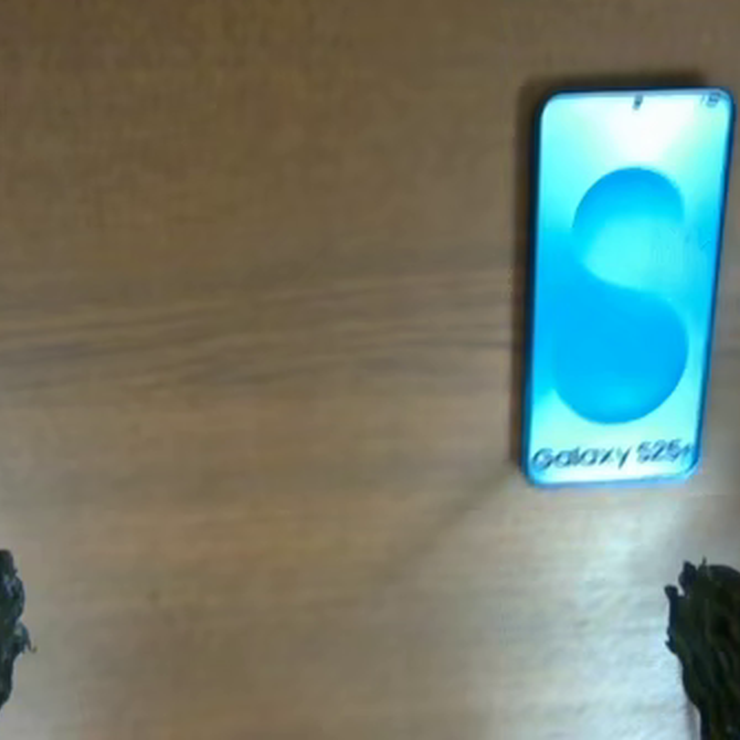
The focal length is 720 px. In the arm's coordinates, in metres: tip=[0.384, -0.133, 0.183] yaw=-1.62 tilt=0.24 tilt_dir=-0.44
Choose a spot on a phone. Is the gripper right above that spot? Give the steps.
Phone: pixel (630, 144)
Spot straight below the gripper: (312, 315)
Error right in the picture: about 0.118 m
Error up in the picture: about 0.066 m
Picture right, in the arm's axes = (cos(yaw), sin(yaw)) = (cos(-1.62), sin(-1.62)) = (-0.049, -0.999)
Picture up, in the arm's axes = (-sin(yaw), cos(yaw)) = (0.999, -0.049)
Move = error right * picture right + error up * picture up = 0.118 * (-0.049, -0.999) + 0.066 * (0.999, -0.049) = (0.060, -0.121) m
New position = tip + move = (0.384, -0.133) + (0.060, -0.121) = (0.444, -0.254) m
Distance to move = sqrt(0.060^2 + (-0.121)^2) = 0.135 m
Lined up (within 0.02 m)? 0.135 >= 0.02, so no
